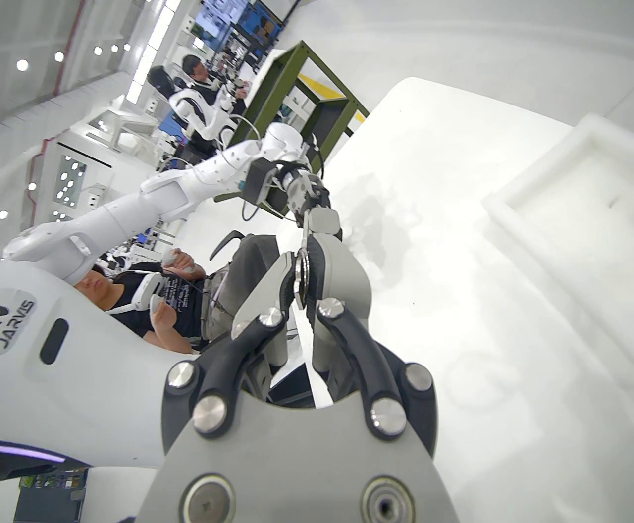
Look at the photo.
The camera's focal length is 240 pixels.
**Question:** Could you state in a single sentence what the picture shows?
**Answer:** The picture shows a robotic gripper beside a white table in a bright indoor workspace, with a white robot and people nearby.

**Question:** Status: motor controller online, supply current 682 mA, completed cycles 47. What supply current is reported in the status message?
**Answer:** 682 mA

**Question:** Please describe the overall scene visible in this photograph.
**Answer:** A grey and black robotic gripper extends into view above a white table, with a pale tray at the right side. A white robot arm and a robot body marked "JARVIS" are on the left, near a person wearing a dark shirt. Behind them are a green frame, another person, and a bright indoor space with ceiling lights.

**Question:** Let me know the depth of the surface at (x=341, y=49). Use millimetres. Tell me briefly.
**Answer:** The camera is 2472 mm from the surface at (x=341, y=49).

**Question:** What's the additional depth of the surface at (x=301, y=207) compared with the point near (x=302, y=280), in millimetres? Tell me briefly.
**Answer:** by 301 mm

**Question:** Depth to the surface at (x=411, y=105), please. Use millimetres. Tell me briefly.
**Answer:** 555 mm, roughly.

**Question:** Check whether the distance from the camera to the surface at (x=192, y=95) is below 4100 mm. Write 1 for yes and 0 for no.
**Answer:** 1

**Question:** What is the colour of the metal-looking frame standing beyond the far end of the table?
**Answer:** The frame is green.

